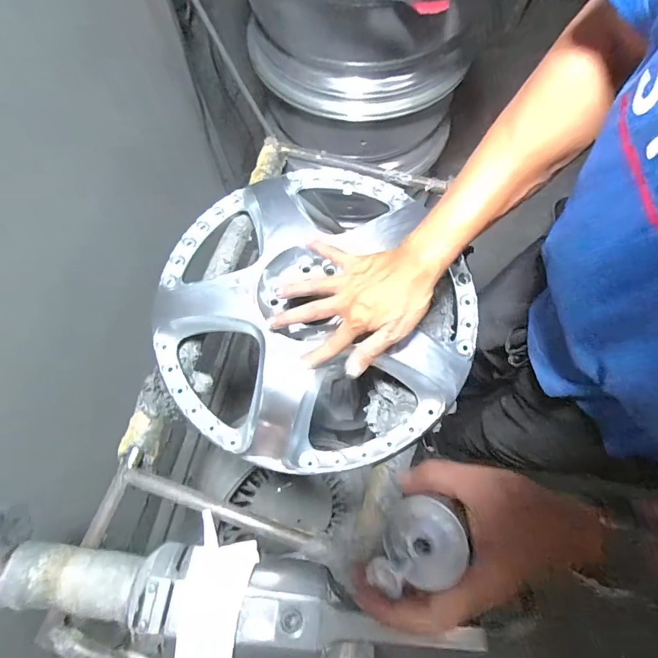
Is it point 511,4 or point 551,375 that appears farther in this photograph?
point 511,4

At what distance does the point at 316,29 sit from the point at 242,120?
0.528 m

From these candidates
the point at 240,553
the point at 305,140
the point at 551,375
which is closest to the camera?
the point at 240,553

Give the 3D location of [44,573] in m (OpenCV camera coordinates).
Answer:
(-0.297, 0.255, 0.407)

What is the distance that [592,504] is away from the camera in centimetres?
28.5

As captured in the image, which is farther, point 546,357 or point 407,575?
point 546,357

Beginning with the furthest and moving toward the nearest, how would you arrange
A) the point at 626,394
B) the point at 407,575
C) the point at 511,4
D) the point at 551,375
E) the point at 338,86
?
1. the point at 511,4
2. the point at 338,86
3. the point at 551,375
4. the point at 626,394
5. the point at 407,575

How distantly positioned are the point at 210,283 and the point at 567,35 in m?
0.433

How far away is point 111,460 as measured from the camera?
0.822 m

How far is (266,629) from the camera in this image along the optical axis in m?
0.386

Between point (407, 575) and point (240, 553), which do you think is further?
point (240, 553)

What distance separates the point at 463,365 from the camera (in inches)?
19.40

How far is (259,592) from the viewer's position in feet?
1.297

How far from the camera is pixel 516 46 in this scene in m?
1.613

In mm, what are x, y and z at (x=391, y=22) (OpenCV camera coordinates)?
(104, -511, 651)

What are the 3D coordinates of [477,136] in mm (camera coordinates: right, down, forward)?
(616, -799, 1620)

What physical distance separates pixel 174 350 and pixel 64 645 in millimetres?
340

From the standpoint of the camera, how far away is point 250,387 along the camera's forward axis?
3.682ft

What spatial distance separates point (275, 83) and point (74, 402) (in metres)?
0.758

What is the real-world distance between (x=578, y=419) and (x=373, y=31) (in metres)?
0.678

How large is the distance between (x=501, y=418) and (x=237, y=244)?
1.728 ft

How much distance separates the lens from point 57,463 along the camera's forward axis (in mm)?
759

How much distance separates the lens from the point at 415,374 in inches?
18.87
